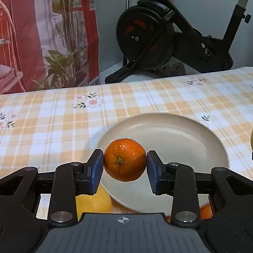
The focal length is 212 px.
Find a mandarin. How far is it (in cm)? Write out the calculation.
Position in the image: (124, 159)
Edge pixels: (125, 138), (125, 182)
Size in the image = 182 - 138 = 44 px
True size ~ 3.3 cm
Distance from the camera = focal length * true size / size in the image = 212 * 3.3 / 44 = 15.9 cm
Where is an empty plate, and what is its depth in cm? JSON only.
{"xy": [198, 136], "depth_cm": 33.7}
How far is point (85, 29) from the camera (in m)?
0.96
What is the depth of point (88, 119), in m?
0.41
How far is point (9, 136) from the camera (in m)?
0.36
